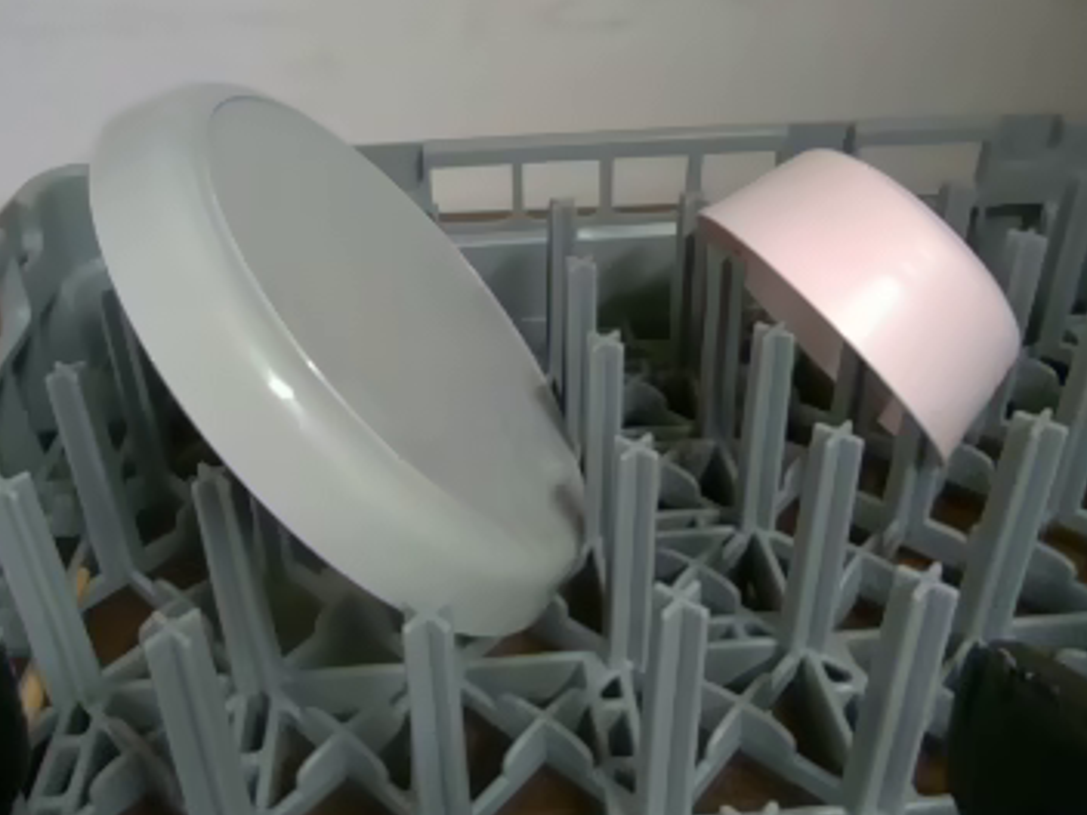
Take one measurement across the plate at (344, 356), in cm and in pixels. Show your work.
True size ≈ 16.6 cm
Edge pixels: (136, 106), (543, 603)
Apparent size = √((543 − 136)² + (603 − 106)²) = 642 px
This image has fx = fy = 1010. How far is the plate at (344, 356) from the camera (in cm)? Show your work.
Distance = focal length × true size / apparent size = 1010 × 16.6 / 642 = 26.1 cm
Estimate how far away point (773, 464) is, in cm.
33.6
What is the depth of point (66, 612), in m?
0.28
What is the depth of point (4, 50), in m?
0.58
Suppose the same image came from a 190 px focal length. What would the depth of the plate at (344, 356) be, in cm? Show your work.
Distance = focal length × true size / apparent size = 190 × 16.6 / 642 = 4.9 cm
